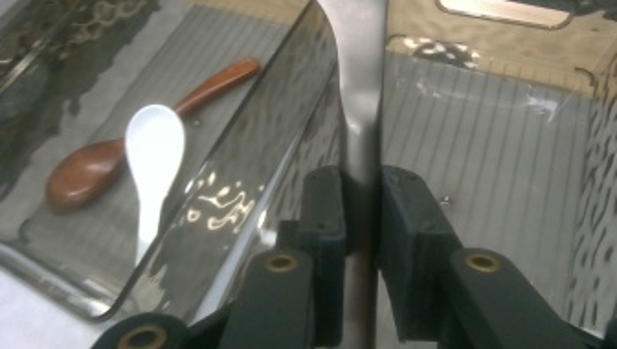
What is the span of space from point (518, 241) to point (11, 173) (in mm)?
352

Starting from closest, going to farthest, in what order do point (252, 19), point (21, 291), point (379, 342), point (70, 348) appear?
point (379, 342) < point (70, 348) < point (21, 291) < point (252, 19)

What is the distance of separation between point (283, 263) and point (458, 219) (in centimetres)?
19.7

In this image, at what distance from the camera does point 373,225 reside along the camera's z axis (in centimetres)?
8.8

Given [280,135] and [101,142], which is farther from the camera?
[101,142]

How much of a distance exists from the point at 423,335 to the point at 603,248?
16.4 cm

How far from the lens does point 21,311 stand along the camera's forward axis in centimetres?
26.2

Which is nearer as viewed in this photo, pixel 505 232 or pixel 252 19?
pixel 505 232

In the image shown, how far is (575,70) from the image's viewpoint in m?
0.263

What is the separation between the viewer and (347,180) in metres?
0.087

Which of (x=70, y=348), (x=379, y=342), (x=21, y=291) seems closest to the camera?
(x=379, y=342)

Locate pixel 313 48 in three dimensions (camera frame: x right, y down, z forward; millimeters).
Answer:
(3, -81, 257)

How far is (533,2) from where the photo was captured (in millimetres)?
242

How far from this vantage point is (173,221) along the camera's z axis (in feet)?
0.613

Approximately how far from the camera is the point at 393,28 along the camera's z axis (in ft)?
0.981

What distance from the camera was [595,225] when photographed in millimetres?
200

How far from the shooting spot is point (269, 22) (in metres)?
0.334

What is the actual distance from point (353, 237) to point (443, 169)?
18.4 centimetres

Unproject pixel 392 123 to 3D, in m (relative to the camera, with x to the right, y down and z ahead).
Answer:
(0.058, -0.035, 0.274)

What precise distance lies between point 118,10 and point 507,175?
0.319 metres

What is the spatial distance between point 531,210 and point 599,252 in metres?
0.050

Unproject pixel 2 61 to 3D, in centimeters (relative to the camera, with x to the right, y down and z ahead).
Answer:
(-20.2, -7.5, 27.0)

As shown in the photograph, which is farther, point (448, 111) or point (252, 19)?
point (252, 19)
